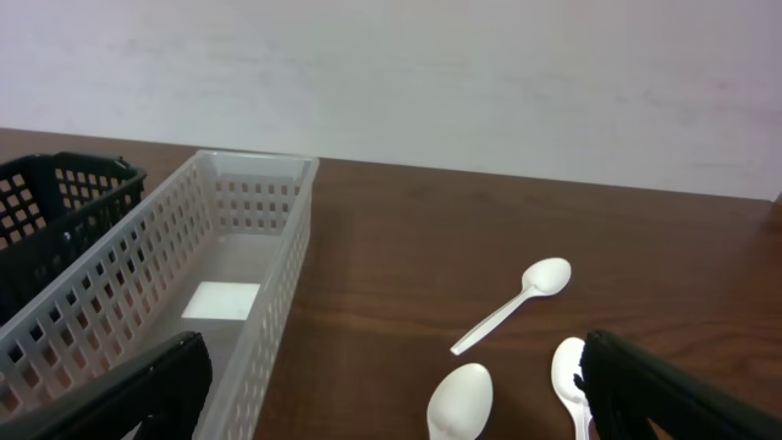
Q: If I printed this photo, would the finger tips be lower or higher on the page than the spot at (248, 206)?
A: The finger tips are lower in the photo.
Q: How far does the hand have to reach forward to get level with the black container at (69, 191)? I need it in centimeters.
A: Around 27.7 cm to go.
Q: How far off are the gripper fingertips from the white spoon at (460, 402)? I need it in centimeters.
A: About 20.4 cm.
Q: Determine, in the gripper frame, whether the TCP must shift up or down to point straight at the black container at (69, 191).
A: Move down.
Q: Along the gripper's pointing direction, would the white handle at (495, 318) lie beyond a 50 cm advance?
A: no
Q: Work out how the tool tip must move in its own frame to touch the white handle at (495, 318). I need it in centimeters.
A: Measured from the fingertips in gripper coordinates, the white handle at (495, 318) lies 9.4 cm right, 15.4 cm down and 21.0 cm forward.
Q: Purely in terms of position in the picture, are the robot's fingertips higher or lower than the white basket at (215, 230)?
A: The robot's fingertips are lower in the picture.
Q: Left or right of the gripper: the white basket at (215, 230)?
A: My answer: left.
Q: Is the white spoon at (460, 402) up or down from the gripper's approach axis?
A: For pointing at the white spoon at (460, 402), the required vertical shift in gripper coordinates is down.
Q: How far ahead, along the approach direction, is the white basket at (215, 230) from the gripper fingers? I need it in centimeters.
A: About 30.2 cm.
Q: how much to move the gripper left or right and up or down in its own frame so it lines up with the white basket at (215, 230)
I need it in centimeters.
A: The gripper should go 18.4 cm left and 11.4 cm down.
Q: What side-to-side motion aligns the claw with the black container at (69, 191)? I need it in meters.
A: I'd say 0.305 m left.
